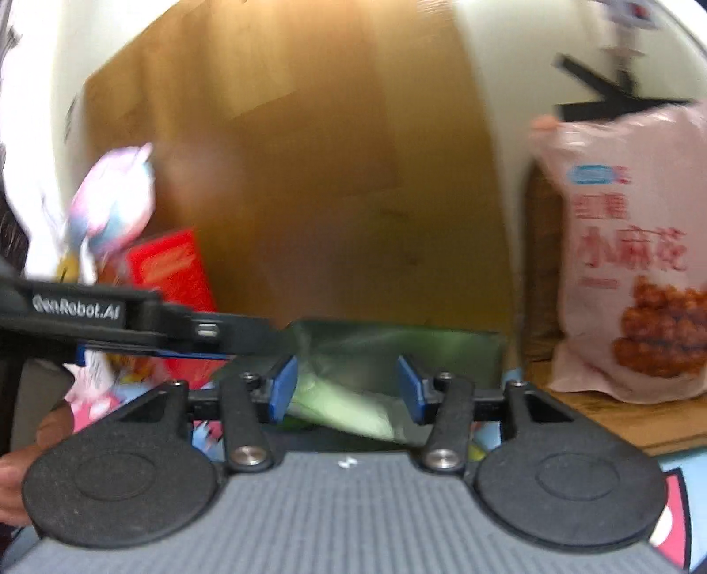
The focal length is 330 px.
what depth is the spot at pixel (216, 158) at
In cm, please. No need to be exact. Maybe 37cm.
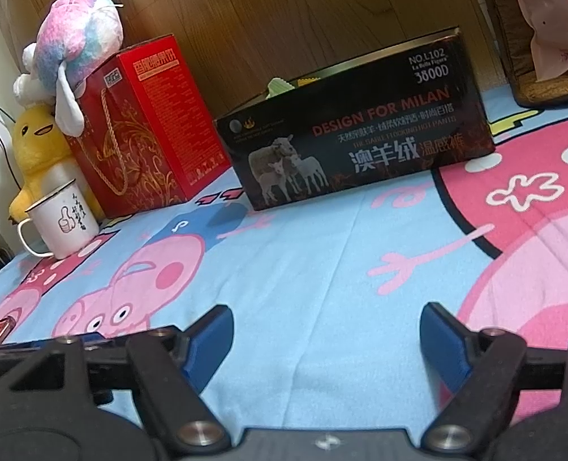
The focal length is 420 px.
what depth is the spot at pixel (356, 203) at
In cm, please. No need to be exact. Maybe 28cm.
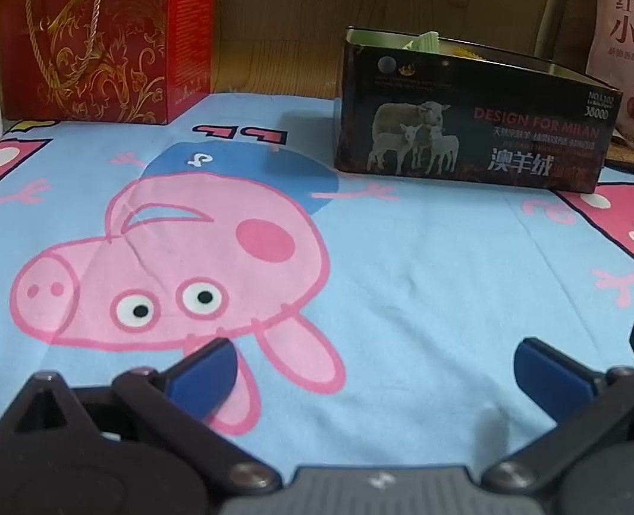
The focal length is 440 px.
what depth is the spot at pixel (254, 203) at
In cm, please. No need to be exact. Maybe 25cm.
